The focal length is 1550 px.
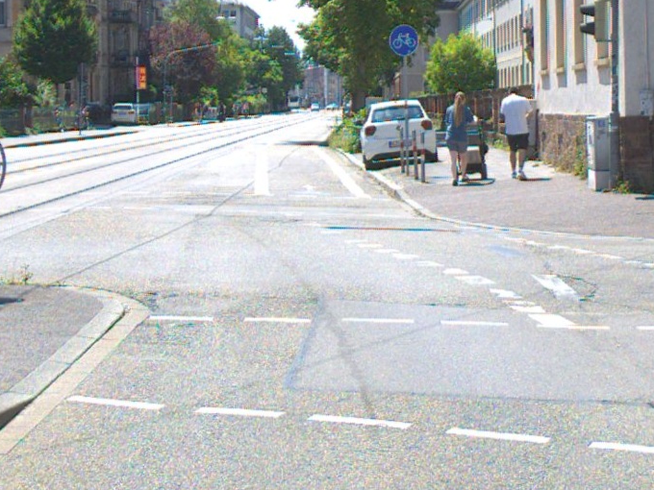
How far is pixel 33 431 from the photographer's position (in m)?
7.42

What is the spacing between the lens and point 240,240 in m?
17.4

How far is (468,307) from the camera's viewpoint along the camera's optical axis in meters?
11.8

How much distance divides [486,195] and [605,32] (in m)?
3.46

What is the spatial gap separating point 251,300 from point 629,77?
494 inches

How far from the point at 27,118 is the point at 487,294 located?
214ft

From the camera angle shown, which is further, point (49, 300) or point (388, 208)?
point (388, 208)

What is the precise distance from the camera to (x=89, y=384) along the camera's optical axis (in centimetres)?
866

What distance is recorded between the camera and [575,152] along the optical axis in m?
27.9

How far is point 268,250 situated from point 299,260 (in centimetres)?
96

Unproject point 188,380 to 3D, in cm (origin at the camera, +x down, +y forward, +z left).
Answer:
(73, 884, 78)

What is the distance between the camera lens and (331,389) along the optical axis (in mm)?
8598

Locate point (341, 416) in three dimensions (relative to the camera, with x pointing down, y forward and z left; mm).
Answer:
(806, 7798, -77)

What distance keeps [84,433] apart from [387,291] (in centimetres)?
577

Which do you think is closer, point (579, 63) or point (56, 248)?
point (56, 248)

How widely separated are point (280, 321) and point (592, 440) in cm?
396

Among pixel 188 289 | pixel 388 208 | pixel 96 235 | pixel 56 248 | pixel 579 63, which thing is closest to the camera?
pixel 188 289

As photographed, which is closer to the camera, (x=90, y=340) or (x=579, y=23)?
(x=90, y=340)

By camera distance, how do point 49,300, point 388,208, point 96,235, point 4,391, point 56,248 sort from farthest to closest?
1. point 388,208
2. point 96,235
3. point 56,248
4. point 49,300
5. point 4,391

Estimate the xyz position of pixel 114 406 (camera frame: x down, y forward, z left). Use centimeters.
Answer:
(78, 802, 107)

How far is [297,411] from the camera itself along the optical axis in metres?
8.00

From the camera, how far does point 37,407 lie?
7.99m

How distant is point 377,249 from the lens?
16.1 metres
